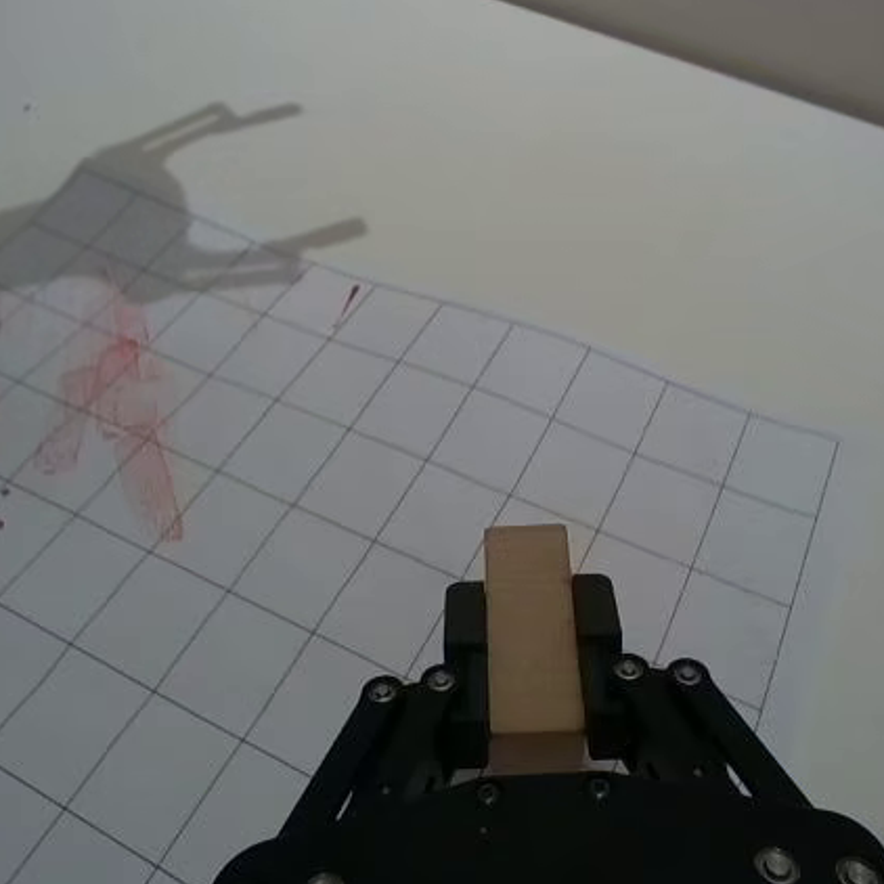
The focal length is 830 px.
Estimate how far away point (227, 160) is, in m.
0.313
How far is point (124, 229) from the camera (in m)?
0.294
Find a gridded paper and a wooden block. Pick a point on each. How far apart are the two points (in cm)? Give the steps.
Gridded paper: pixel (158, 505), depth ≈ 23.5 cm
Wooden block: pixel (531, 623), depth ≈ 15.6 cm
Difference across the image ≈ 10.6 cm
Depth difference = 23.5 - 15.6 = 7.9 cm
Total distance = sqrt(difference across the image^2 + depth difference^2) = sqrt(10.6^2 + 7.9^2) = 13.2 cm
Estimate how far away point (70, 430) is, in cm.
24.9
